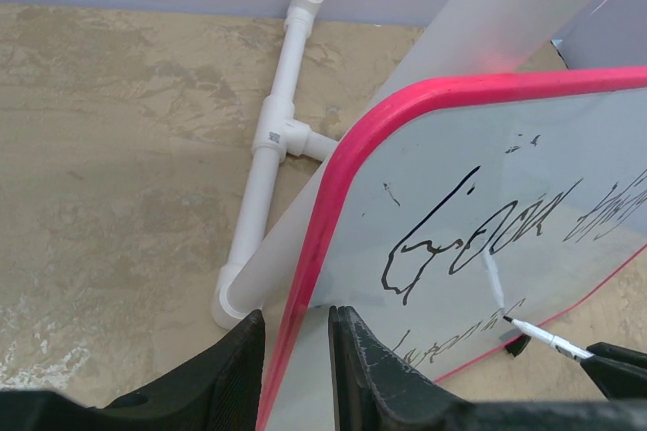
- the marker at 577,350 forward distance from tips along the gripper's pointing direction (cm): 6.4
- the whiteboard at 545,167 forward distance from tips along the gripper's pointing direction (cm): 3.9
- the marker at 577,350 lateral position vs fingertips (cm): right 18.6
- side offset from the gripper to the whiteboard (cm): right 8.5
